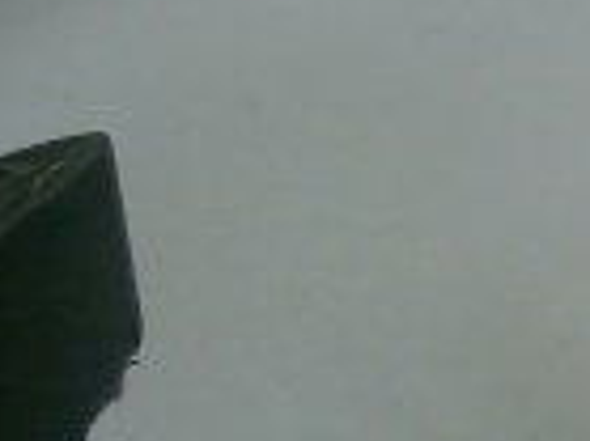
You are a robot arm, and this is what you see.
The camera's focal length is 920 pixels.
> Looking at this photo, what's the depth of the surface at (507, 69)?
0.270 m.
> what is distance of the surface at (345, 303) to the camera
0.227 m, roughly.
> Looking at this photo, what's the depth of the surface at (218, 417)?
I'd say 0.215 m.
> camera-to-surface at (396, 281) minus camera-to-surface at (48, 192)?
Approximately 0.149 m.
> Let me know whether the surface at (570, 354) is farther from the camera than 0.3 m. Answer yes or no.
No.
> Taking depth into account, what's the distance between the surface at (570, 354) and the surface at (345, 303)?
I'd say 0.057 m.
